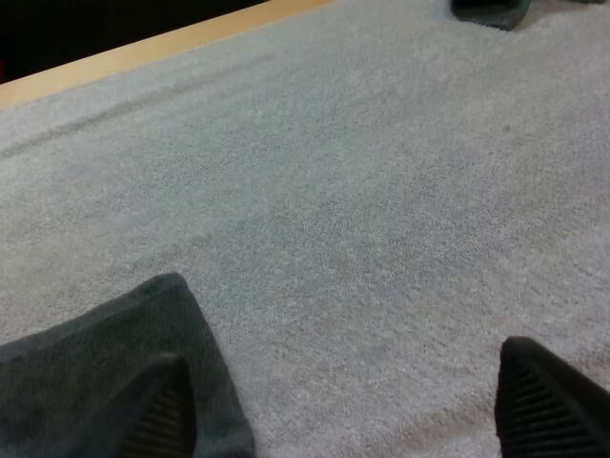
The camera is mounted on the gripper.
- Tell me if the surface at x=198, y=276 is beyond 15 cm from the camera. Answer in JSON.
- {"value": true}
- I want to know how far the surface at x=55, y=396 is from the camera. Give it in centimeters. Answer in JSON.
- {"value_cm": 30.6}
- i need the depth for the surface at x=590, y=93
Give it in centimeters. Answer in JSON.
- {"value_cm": 43.4}
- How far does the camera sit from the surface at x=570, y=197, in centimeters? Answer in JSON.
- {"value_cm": 36.2}
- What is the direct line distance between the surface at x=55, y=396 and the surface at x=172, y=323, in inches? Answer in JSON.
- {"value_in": 2.7}
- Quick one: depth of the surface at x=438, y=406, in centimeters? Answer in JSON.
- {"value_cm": 28.4}
